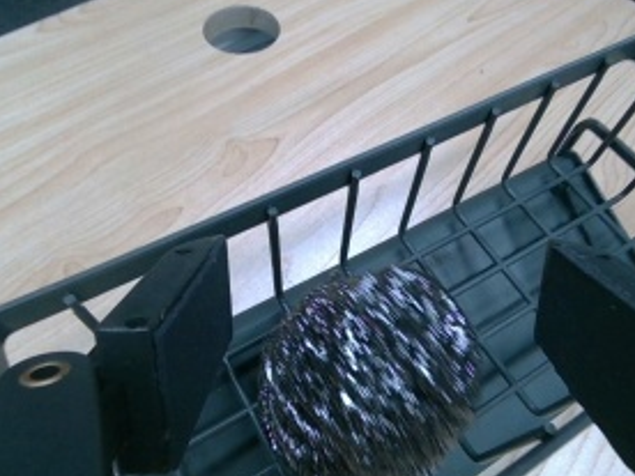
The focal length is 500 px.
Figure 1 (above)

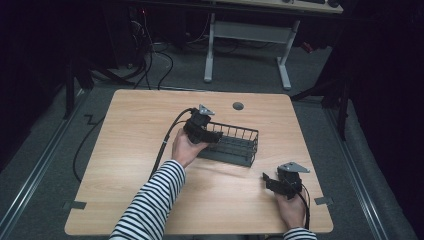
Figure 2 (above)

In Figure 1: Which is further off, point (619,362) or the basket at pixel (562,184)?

basket at pixel (562,184)

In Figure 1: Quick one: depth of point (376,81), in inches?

12.0

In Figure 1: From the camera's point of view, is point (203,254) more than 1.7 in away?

Yes.

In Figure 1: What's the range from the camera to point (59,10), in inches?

51.6

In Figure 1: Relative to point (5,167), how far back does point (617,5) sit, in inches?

3.9

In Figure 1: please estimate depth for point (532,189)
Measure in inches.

8.6

